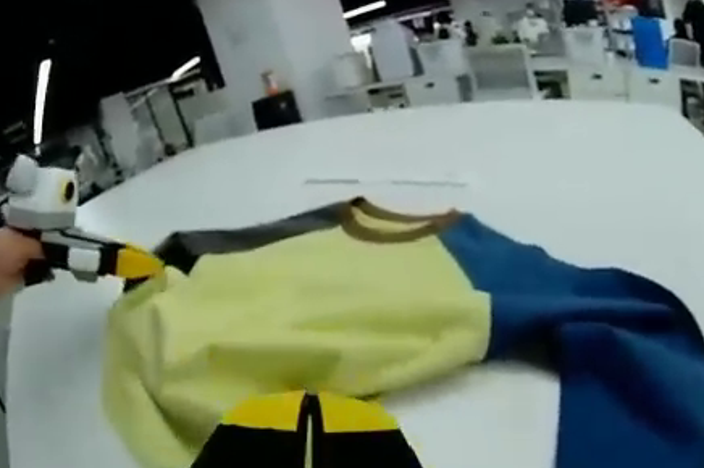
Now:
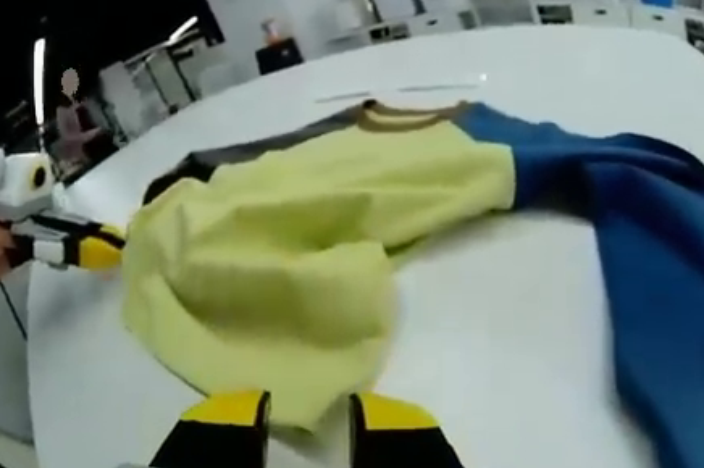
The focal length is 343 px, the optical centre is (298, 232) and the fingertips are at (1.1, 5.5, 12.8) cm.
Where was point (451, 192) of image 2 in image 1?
[423, 346]
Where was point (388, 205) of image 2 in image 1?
[359, 360]
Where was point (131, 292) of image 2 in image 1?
[109, 382]
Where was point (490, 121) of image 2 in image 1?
[476, 240]
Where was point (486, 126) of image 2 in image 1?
[472, 249]
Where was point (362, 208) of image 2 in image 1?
[333, 364]
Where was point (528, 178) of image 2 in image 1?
[503, 331]
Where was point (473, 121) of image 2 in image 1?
[460, 239]
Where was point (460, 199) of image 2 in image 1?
[432, 354]
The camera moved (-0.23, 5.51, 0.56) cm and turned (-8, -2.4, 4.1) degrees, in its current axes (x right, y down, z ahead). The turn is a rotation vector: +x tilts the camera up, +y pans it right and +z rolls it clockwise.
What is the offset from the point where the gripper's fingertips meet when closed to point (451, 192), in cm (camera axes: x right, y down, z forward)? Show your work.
Match in image 1: (423, 346)
Lens distortion: too large to triangulate
Depth ≈ 17.7 cm
Right of the camera ≈ 8.5 cm
Down from the camera ≈ -2.2 cm
From the fingertips = (right, down, depth) - fingertips = (8.5, -2.2, 17.7) - (1.1, 5.5, 12.8) = (7.4, -7.7, 4.9) cm
Between the fingers? no
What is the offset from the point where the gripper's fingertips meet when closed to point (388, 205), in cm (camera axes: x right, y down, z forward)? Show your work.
Match in image 1: (359, 360)
Lens distortion: small
Without the rotation = (359, 360) rotated by (8, 2.4, -4.1) degrees = (378, 304)
Parallax in y = 304 - 205 = 99 px
Pixels from centre = 304 - 232 = 72 px
Depth = (focal length * move down - pixels from centre * move ahead) / parallax = (343 * 5.51 - 72 * 0.56) / 99 = (1889.93 - 40.32) / 99 = 1849.61 / 99 = 18.7 cm
Right of the camera = (x - centre x) * depth / focal length = (388 - 298) * 18.7 / 343 = 4.9 cm
Down from the camera = (y - centre y) * depth / focal length = (205 - 232) * 18.7 / 343 = -1.5 cm
From the fingertips = (right, down, depth) - fingertips = (4.9, -1.5, 18.7) - (1.1, 5.5, 12.8) = (3.8, -7.0, 5.9) cm
Between the fingers? no
